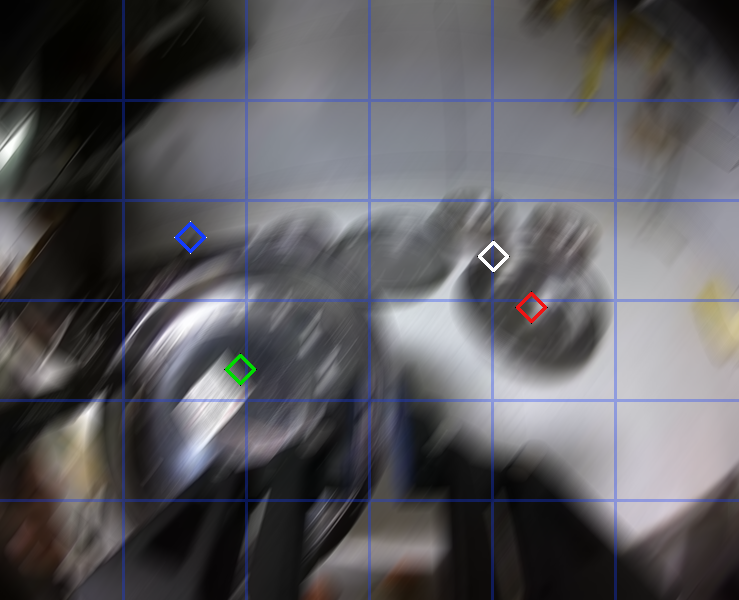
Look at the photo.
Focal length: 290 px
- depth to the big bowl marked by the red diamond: 329 mm
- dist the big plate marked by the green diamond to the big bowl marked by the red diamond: 337 mm
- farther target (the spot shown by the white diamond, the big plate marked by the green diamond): the spot shown by the white diamond
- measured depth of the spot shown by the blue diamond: 628 mm
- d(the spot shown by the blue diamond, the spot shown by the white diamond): 714 mm
